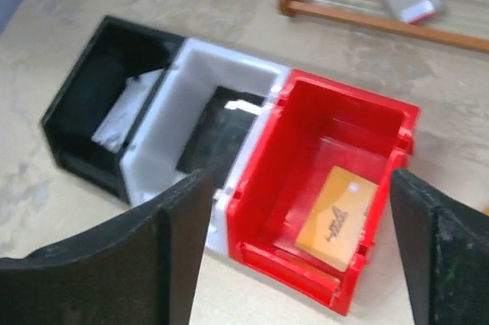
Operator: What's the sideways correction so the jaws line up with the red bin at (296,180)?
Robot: left by 0.005 meters
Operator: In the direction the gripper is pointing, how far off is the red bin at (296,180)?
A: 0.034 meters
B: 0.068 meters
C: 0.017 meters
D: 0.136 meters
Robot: D
